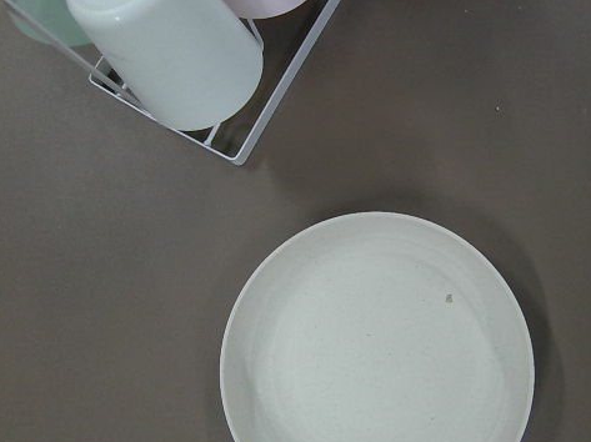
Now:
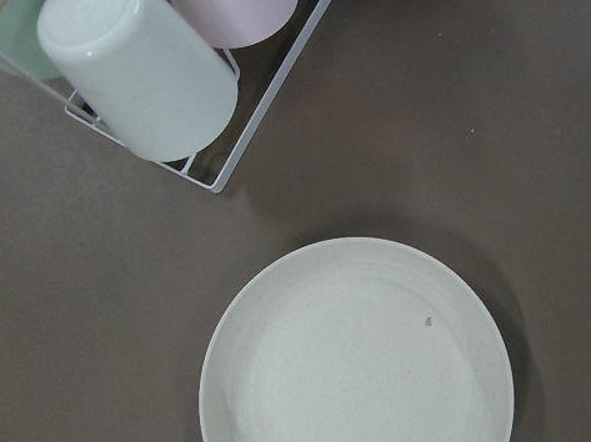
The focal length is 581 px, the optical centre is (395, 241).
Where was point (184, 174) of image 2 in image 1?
[207, 145]
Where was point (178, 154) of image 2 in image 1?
[203, 123]
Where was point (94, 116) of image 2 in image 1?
[120, 84]
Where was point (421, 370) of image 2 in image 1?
[440, 346]
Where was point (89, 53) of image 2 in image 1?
[117, 18]
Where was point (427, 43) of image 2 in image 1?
[454, 17]
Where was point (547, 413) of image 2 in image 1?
[566, 393]
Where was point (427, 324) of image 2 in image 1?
[448, 300]
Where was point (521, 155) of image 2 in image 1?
[547, 133]
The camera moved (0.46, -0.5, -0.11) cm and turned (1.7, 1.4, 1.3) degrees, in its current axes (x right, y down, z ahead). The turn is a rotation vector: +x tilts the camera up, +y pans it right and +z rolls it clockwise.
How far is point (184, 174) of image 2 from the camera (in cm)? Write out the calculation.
Same point in image 1: (207, 145)
Lens distortion: small
Without the rotation = (207, 145) rotated by (-1.7, -1.4, -1.3) degrees = (190, 166)
Parallax in y = 166 - 174 = -8 px, too small to triangulate
Depth ≈ 41.2 cm
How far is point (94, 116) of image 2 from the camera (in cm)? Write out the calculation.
Same point in image 1: (120, 84)
Lens distortion: small
Without the rotation = (120, 84) rotated by (-1.7, -1.4, -1.3) degrees = (101, 107)
Parallax in y = 107 - 116 = -9 px, too small to triangulate
Depth ≈ 43.2 cm
